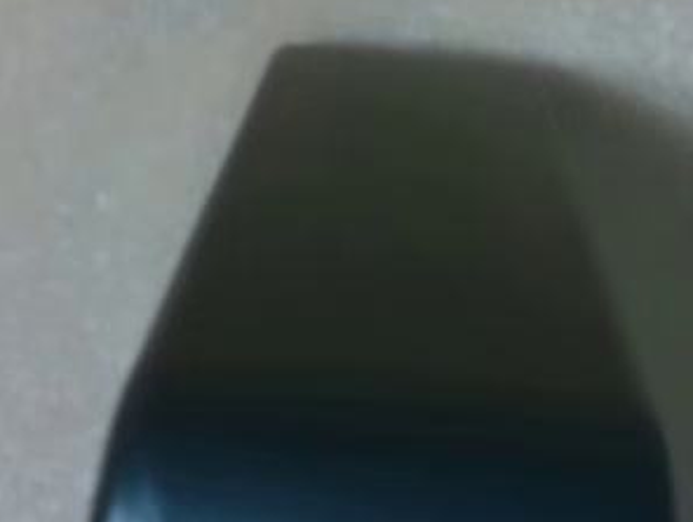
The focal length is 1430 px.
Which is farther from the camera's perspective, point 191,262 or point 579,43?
point 579,43

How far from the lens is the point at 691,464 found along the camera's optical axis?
0.630ft

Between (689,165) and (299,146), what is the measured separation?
66mm

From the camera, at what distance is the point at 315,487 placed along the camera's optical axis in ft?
0.27

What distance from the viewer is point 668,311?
184 millimetres

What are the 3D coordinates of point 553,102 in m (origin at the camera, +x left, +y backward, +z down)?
(-0.025, -0.174, -0.019)

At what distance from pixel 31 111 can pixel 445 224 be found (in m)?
0.08

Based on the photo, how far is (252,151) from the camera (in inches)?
5.00

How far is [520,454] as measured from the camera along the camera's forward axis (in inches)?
3.28

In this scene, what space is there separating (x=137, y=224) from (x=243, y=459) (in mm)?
104

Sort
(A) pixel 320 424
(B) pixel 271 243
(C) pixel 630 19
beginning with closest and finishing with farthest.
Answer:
(A) pixel 320 424 → (B) pixel 271 243 → (C) pixel 630 19

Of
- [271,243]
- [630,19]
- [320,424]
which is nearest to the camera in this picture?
[320,424]

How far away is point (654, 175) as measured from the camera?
177 millimetres

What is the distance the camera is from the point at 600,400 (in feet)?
0.29

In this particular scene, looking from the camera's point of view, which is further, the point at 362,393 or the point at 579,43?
the point at 579,43

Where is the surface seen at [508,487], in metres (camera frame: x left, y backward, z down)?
(-0.009, -0.082, 0.013)

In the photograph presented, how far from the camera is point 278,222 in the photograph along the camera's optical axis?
4.32 inches

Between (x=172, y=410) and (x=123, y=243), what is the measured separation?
10.3 centimetres

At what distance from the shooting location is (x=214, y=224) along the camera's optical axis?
4.28 inches

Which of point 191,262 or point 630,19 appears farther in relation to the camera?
point 630,19

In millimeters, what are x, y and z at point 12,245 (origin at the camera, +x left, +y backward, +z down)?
(43, -185, -2)

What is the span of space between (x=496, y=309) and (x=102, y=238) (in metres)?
0.10
